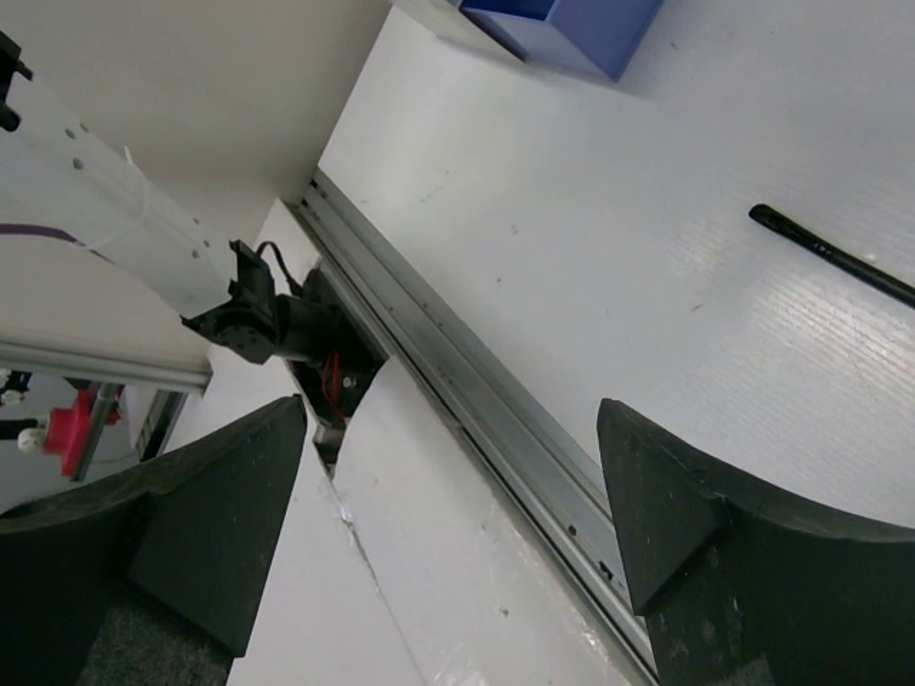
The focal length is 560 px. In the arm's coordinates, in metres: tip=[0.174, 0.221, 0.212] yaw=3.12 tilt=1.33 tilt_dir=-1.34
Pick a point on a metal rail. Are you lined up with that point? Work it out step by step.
Metal rail: pixel (554, 482)
Going straight down, the gripper lands at: (744, 472)
Error right in the picture ≈ -0.123 m
Error up in the picture ≈ 0.004 m
Picture right, in the arm's axes = (cos(yaw), sin(yaw)) = (cos(3.12), sin(3.12)) = (-1.000, 0.022)
Picture up, in the arm's axes = (-sin(yaw), cos(yaw)) = (-0.022, -1.000)
Move = error right × picture right + error up × picture up = -0.123 × (-1.000, 0.022) + 0.004 × (-0.022, -1.000) = (0.123, -0.007) m
New position = tip + move = (0.174, 0.221) + (0.123, -0.007) = (0.297, 0.214) m
Distance to move = √(0.123² + (-0.007)²) = 0.123 m
Lined up (within 0.02 m)? 0.123 ≥ 0.02, so no
